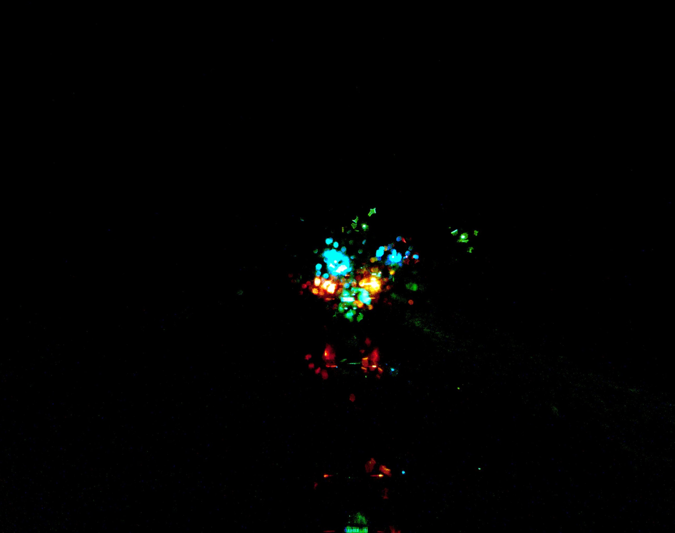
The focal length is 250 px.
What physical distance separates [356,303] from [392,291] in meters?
7.96

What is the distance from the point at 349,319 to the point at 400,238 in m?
19.3

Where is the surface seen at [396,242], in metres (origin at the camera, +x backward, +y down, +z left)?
(-25.35, -2.26, -5.48)

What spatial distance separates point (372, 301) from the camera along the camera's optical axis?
24.1 ft

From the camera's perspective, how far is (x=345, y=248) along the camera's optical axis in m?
48.8

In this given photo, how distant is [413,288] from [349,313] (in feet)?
23.5

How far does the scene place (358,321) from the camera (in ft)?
23.8

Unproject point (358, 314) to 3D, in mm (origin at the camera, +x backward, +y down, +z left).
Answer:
(-7893, 1537, -519)

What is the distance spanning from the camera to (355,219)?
49584 mm

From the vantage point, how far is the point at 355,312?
7.29 m

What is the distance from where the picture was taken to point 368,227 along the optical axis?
4813 cm

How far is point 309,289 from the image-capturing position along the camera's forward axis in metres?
19.5

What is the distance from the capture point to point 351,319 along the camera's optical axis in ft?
23.8

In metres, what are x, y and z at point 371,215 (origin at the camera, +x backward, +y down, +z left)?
(-50.23, -9.69, -5.80)

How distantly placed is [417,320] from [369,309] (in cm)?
138

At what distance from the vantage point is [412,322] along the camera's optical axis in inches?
259
